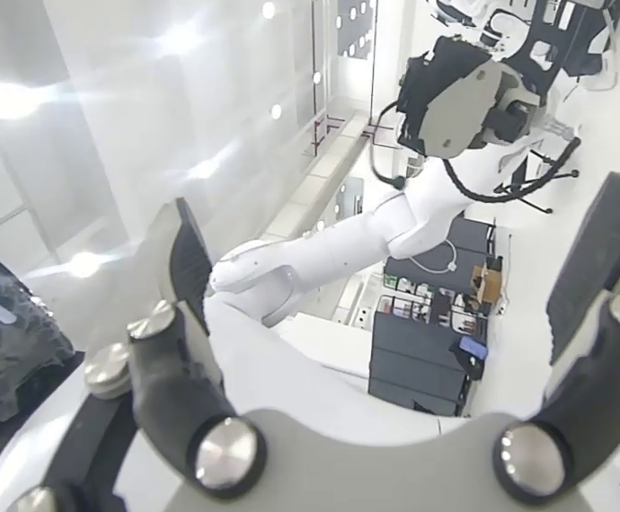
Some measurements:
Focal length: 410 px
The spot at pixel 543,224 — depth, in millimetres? Roughly 3325 mm from the viewpoint.
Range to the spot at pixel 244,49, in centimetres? Close to 617.5 cm.
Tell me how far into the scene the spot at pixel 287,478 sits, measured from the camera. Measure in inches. The depth is 3.0 in.
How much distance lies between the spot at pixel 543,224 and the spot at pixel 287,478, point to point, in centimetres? About 389.1 cm, straight-line.
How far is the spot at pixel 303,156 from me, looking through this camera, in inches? The spot at pixel 303,156 sits about 332.1 in away.
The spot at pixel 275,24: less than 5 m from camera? No
